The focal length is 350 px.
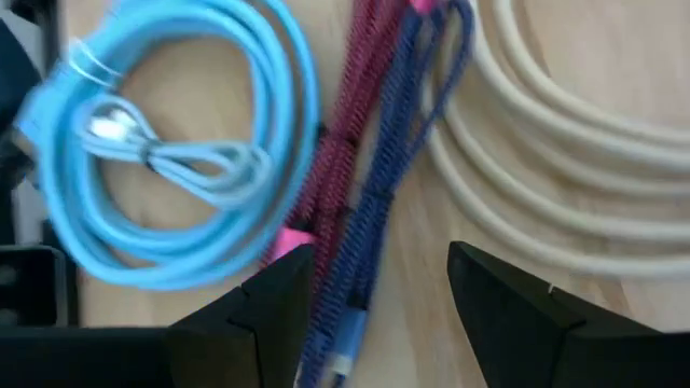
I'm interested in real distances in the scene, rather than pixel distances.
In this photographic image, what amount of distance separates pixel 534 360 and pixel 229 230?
105 millimetres

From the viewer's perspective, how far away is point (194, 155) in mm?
133

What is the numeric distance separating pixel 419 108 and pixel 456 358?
0.090 metres

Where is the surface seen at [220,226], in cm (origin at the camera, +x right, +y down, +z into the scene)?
(-5.0, 1.2, 13.9)

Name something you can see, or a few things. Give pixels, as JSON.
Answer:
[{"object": "maroon cable", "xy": [335, 162]}]

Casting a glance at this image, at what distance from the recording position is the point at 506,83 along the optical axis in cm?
12.1

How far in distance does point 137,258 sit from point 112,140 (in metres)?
0.056

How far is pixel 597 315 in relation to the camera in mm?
61

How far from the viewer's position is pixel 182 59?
17.3 cm

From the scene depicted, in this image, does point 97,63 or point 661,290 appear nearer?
point 661,290

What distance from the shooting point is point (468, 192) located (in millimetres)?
124

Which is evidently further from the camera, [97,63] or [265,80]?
[97,63]

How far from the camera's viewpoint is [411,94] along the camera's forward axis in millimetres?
123

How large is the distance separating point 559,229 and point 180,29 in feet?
0.585

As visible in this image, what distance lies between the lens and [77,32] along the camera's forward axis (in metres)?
0.200

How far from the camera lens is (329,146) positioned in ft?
0.430

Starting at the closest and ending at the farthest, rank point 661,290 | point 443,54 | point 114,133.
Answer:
point 661,290 → point 443,54 → point 114,133

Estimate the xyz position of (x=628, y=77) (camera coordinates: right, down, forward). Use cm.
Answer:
(9.4, -4.0, 11.5)
